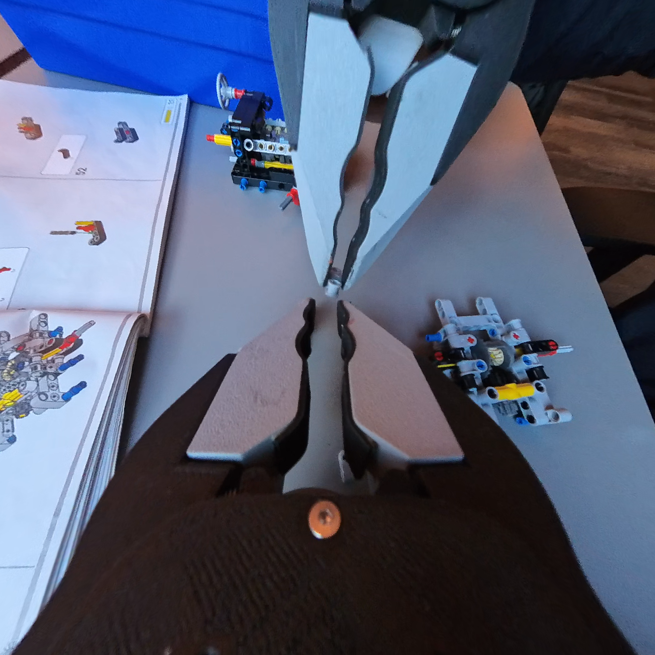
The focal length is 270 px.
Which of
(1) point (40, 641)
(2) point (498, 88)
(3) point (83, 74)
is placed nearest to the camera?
(1) point (40, 641)

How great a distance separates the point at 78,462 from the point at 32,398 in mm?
41

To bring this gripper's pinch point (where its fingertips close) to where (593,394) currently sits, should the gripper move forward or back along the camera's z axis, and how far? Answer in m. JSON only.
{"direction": "forward", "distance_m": 0.036}

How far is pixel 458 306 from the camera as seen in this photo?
209 millimetres

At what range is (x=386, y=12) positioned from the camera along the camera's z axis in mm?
103

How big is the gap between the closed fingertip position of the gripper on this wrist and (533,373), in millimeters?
133

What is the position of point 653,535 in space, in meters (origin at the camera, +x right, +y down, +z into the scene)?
(0.181, 0.115, 0.152)

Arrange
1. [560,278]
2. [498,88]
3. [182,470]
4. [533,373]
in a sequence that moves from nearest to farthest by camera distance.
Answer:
[182,470], [498,88], [533,373], [560,278]

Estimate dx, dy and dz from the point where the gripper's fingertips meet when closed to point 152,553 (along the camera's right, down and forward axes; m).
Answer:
(-0.029, 0.052, -0.107)

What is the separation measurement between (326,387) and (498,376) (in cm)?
10.2

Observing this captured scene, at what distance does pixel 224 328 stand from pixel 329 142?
122mm

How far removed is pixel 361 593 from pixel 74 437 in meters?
0.155

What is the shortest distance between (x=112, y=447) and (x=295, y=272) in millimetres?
148

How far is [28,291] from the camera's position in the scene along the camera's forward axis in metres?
0.170

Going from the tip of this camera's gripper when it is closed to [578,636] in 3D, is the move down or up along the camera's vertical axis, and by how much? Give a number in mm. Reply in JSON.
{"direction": "down", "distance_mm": 58}

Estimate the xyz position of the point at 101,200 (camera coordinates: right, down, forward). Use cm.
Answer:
(-17.2, -9.7, 20.9)

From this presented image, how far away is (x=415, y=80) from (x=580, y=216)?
1.084 feet

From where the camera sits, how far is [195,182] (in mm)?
236

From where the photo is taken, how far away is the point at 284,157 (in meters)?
0.237

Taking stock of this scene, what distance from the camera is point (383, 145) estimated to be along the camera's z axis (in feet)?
0.377

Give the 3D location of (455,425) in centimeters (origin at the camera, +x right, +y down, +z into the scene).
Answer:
(3.3, 2.5, 7.1)

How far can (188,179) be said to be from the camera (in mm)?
237

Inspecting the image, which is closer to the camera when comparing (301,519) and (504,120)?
(301,519)

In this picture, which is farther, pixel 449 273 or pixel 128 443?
pixel 449 273

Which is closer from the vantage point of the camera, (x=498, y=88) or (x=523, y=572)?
(x=523, y=572)

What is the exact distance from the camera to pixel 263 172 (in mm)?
239

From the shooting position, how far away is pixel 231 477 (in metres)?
0.061
